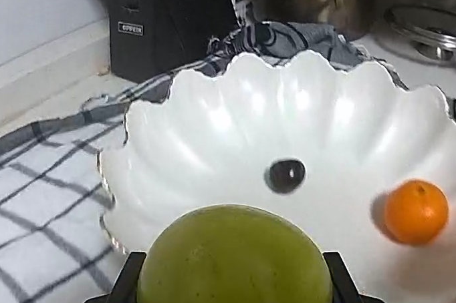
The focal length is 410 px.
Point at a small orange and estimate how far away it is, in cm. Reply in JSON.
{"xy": [416, 211], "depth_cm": 25.6}
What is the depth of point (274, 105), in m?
0.373
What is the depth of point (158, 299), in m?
0.088
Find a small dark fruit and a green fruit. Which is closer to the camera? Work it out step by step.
Small dark fruit: at (287, 175), depth ~ 31.0 cm
Green fruit: at (234, 297), depth ~ 8.2 cm
Comparison: 8.2 < 31.0
Closer: green fruit
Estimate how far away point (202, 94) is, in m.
0.354
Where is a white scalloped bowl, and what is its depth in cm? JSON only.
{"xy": [211, 118], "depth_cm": 35.5}
